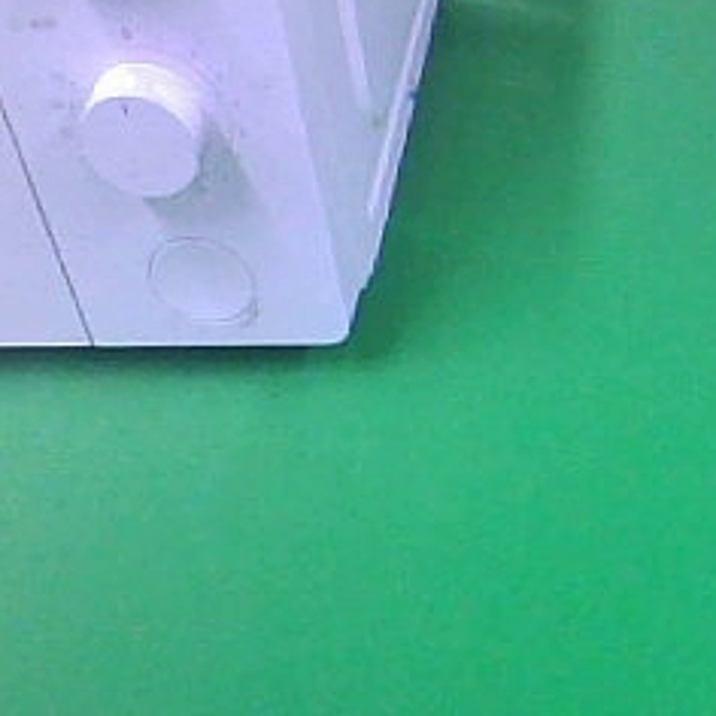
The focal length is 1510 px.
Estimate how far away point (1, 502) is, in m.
0.505
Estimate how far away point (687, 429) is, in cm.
50.7
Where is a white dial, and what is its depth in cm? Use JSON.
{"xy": [144, 122], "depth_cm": 44.6}
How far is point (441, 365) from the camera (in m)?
0.535
